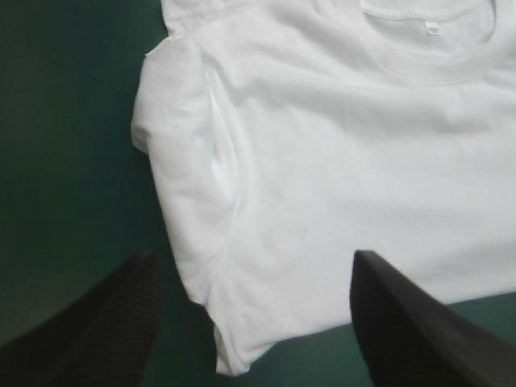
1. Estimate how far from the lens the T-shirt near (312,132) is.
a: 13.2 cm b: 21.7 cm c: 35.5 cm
c: 35.5 cm
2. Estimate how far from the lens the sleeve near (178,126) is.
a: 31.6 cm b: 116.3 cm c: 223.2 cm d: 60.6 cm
a: 31.6 cm
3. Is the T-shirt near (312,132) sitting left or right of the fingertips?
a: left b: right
b: right
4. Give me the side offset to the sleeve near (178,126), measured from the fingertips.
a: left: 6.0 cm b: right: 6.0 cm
a: left: 6.0 cm
